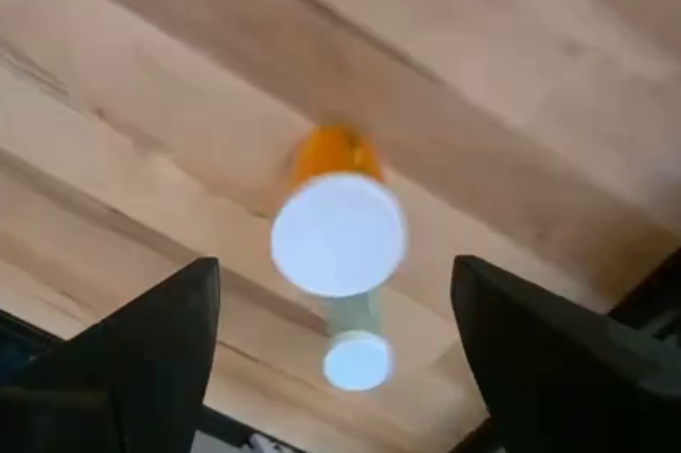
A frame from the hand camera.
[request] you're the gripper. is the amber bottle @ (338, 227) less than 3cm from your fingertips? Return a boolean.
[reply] False
